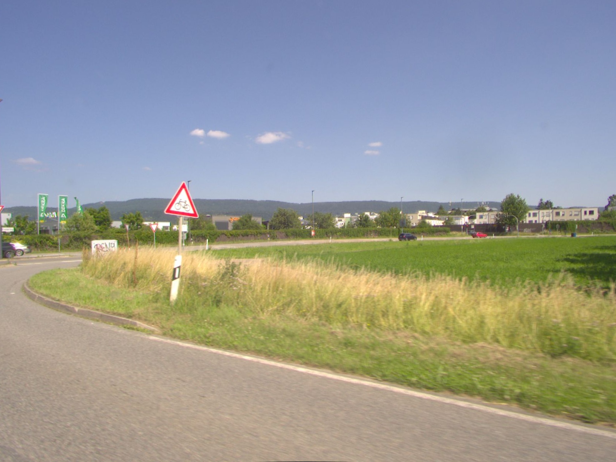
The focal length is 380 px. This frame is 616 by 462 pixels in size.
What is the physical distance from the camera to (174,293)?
740cm

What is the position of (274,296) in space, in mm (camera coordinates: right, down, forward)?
(-721, 1346, 8040)

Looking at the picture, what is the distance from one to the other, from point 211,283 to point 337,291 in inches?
118

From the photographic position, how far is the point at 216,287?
8.80 metres

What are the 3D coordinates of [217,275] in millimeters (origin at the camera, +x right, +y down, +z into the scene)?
(-2469, 1168, 10232)

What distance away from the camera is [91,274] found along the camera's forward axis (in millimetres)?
14011

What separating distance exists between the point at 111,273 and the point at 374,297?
903cm

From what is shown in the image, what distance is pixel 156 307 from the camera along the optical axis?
7160mm

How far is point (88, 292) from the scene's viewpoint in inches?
367

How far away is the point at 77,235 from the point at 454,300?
5476 cm

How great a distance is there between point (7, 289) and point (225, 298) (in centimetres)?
878

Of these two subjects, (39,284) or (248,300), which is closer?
(248,300)

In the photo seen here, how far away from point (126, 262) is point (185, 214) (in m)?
6.11

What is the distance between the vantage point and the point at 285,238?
78646 millimetres

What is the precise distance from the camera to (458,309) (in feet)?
21.8

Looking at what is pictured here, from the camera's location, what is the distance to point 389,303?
7.44 metres

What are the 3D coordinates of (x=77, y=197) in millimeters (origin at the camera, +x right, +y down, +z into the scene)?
(-44806, -6215, 73280)

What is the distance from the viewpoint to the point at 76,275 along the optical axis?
14.5 metres

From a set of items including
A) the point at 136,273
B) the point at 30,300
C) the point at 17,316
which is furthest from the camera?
the point at 136,273

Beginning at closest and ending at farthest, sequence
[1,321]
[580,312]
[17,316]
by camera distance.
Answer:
[580,312], [1,321], [17,316]

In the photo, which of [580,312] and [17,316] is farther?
[17,316]

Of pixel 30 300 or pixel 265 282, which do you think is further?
pixel 30 300

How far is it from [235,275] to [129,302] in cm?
253
